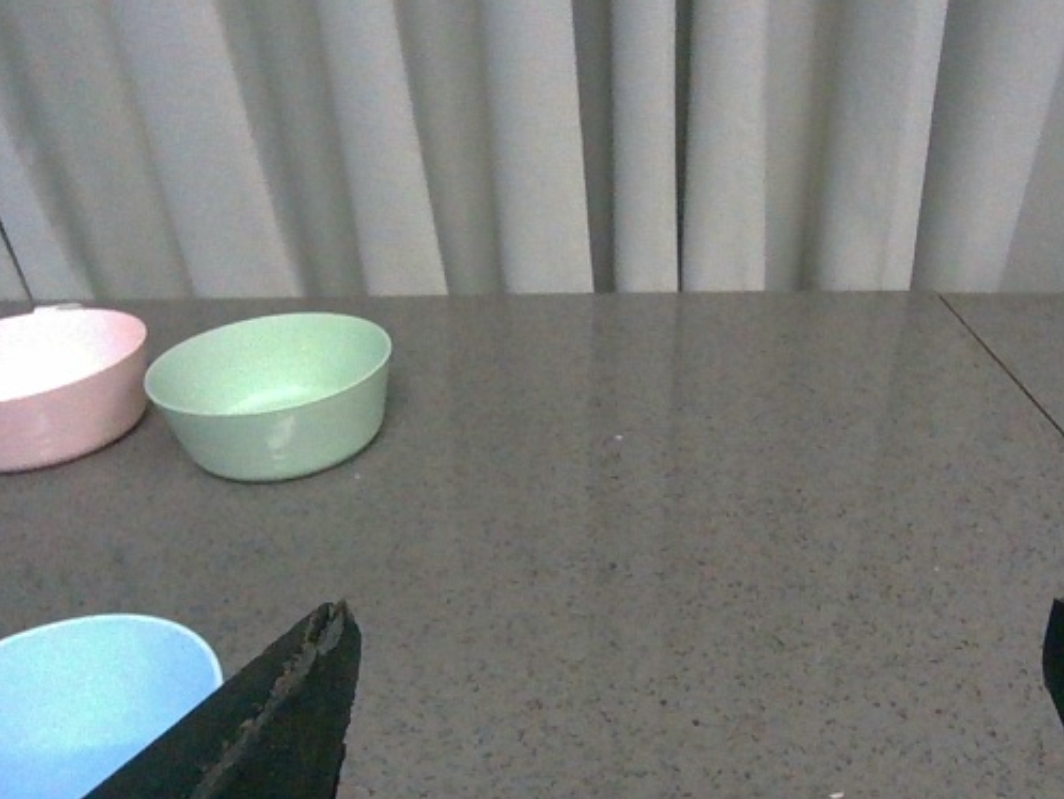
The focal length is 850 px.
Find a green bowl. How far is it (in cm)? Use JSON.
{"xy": [276, 392], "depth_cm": 48.8}
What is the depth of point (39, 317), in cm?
48.8
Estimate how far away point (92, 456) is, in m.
0.437
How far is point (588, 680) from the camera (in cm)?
30.2
